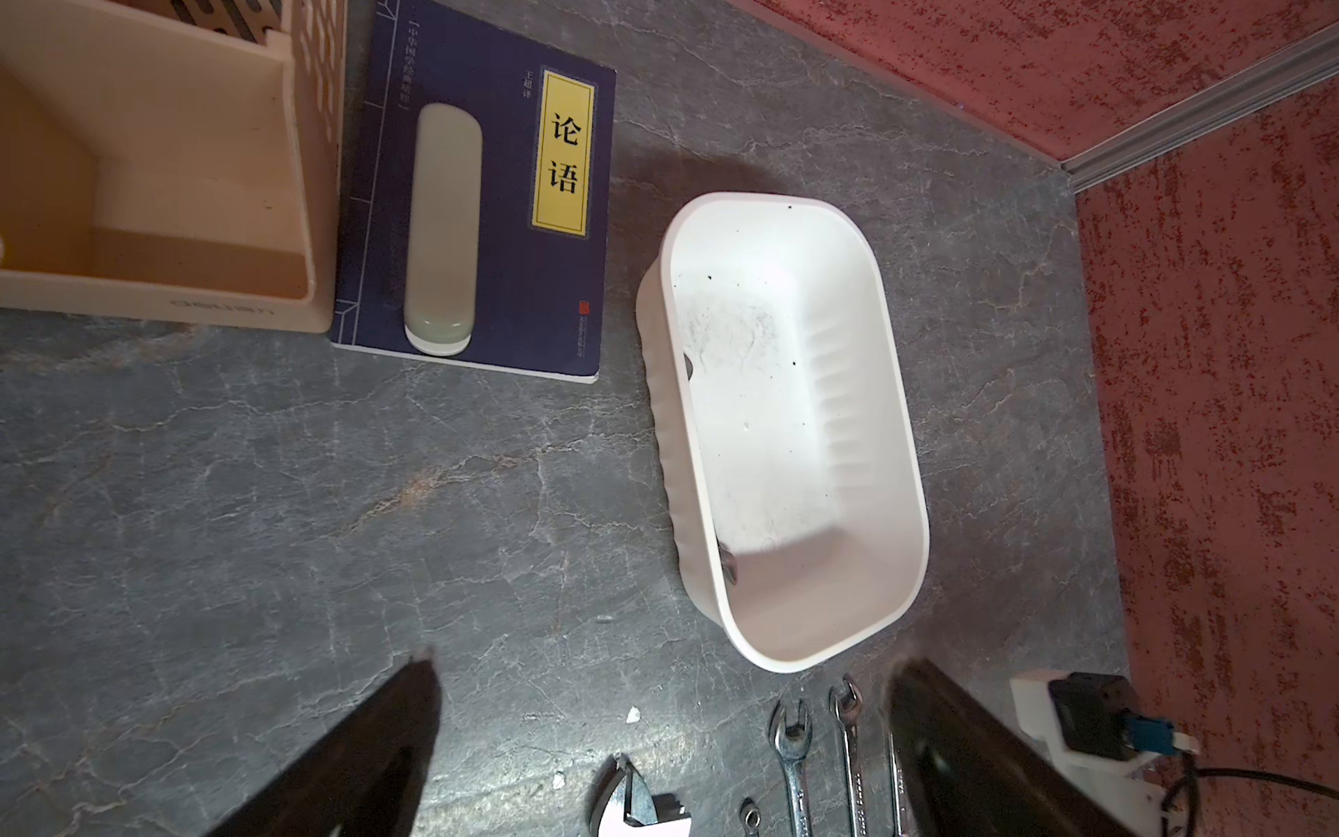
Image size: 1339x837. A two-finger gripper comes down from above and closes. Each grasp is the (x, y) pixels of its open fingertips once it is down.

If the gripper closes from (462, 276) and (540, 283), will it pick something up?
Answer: No

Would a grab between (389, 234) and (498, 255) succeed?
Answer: Yes

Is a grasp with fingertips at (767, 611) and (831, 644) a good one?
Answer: No

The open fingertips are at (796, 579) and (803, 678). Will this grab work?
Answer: Yes

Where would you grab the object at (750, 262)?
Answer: [[617, 418], [704, 399]]

